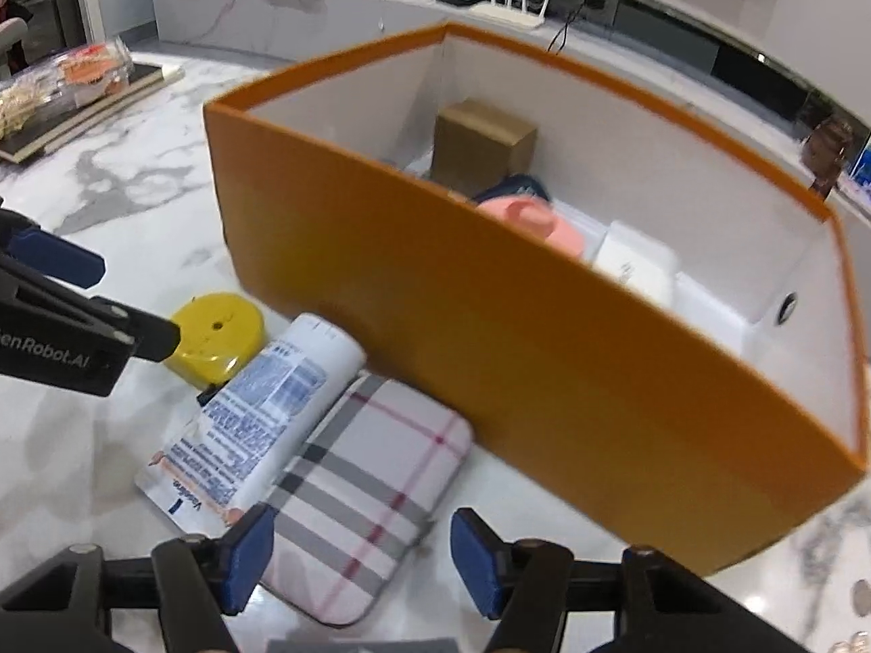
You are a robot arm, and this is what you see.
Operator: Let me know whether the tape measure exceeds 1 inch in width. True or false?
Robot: True
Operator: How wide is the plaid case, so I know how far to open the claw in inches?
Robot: 2.3
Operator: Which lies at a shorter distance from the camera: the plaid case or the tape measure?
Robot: plaid case
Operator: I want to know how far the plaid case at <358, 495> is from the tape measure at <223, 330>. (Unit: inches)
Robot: 4.2
